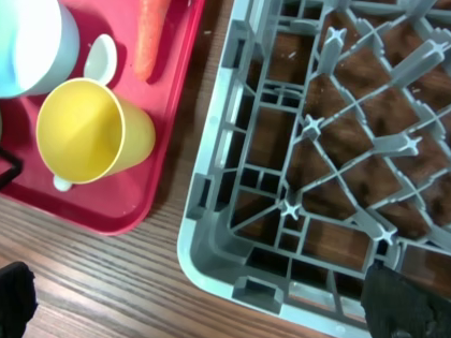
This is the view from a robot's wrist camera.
Q1. What lateral correction lines the TCP up with the yellow cup? Tell me briefly.
A1. Maybe 9.2 cm left.

Q2. In gripper-forward terms, how far away is the yellow cup from the tips? Tell me briefly.
A2. Approximately 21.7 cm.

